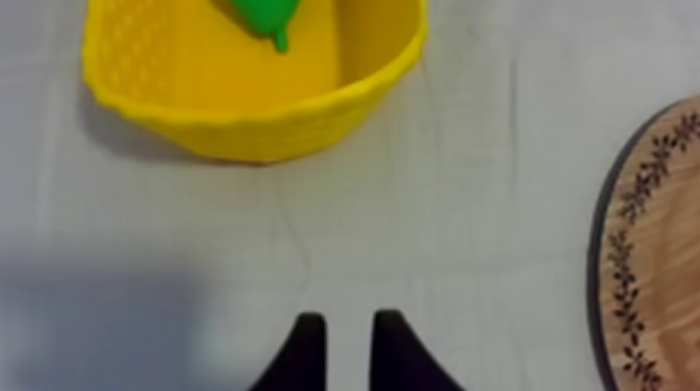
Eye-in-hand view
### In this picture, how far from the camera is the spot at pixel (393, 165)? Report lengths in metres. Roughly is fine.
The depth is 0.42 m.

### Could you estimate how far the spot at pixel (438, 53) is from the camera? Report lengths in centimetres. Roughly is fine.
It's roughly 44 cm from the lens.

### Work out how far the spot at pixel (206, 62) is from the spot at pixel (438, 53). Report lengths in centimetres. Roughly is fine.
Approximately 18 cm.

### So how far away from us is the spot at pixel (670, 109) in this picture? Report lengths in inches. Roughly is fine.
The depth is 16 in.

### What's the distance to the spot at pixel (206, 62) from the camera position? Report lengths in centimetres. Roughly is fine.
42 cm from the camera.

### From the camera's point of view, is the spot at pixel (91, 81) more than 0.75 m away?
no

